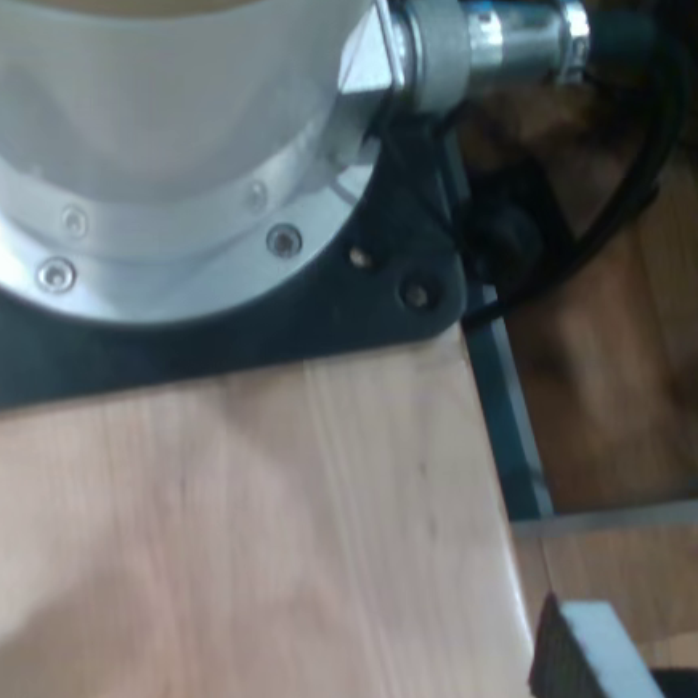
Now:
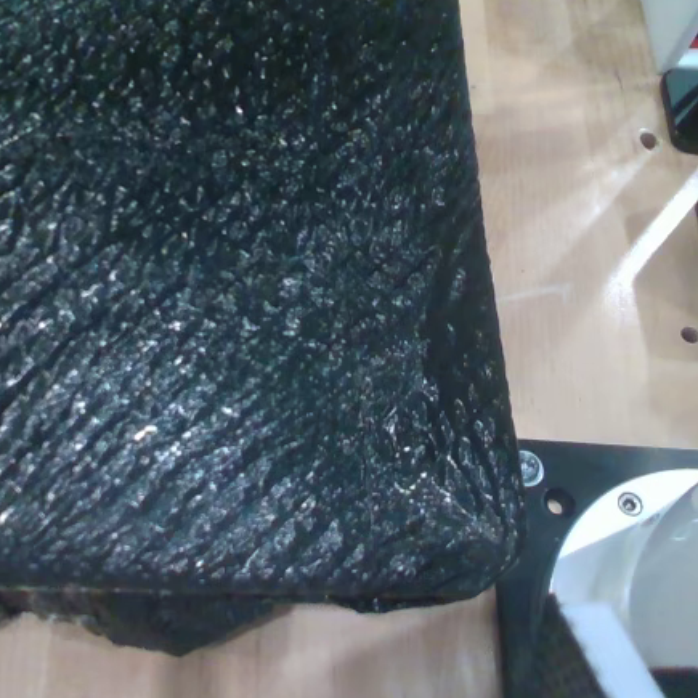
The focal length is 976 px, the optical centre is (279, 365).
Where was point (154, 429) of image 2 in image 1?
out of view
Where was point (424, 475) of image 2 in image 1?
out of view
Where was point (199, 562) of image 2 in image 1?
out of view
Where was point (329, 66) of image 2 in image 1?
out of view
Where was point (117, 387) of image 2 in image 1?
out of view
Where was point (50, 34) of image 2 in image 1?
out of view
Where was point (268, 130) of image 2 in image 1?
out of view
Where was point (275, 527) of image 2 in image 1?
out of view
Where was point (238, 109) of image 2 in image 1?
out of view
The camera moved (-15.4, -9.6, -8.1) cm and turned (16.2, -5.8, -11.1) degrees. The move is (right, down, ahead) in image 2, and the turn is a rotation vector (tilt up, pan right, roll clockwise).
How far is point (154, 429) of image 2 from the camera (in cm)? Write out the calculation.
Same point in image 1: out of view, so can't triangulate
Estimated depth ≈ 25.6 cm
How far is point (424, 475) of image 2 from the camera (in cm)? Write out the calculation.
Same point in image 1: out of view, so can't triangulate
Estimated depth ≈ 25.8 cm
